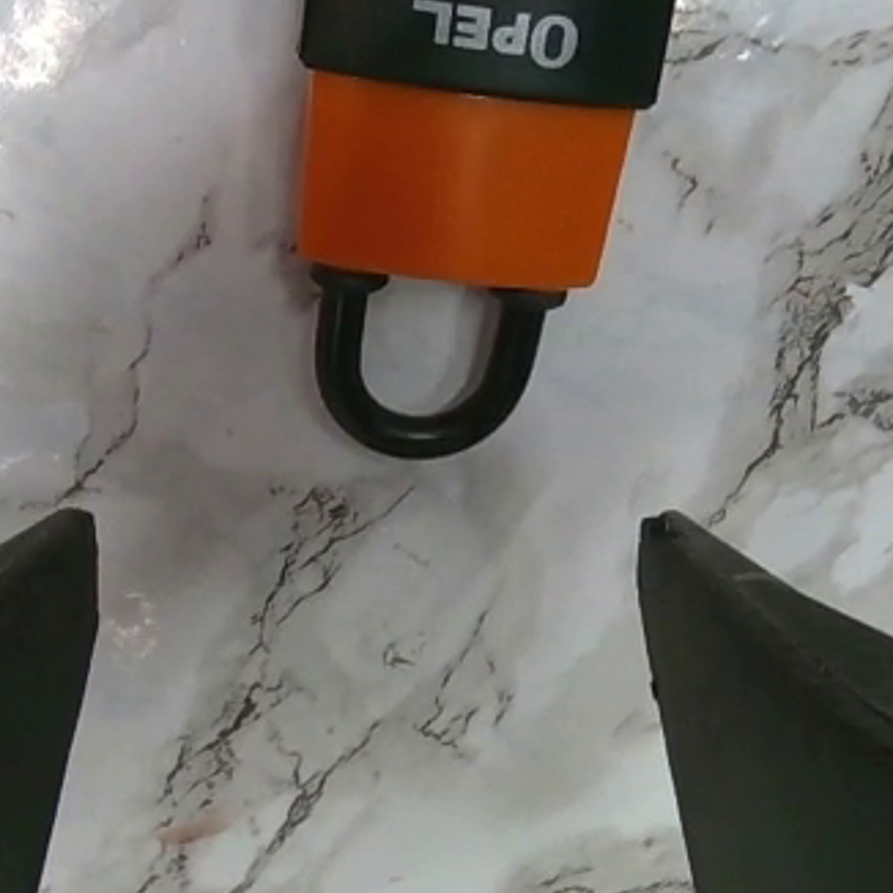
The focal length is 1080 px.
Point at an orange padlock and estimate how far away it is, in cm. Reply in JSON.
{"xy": [483, 80], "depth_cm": 13.2}
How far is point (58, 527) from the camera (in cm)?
13.7
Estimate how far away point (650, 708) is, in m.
0.197
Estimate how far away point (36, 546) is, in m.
0.128
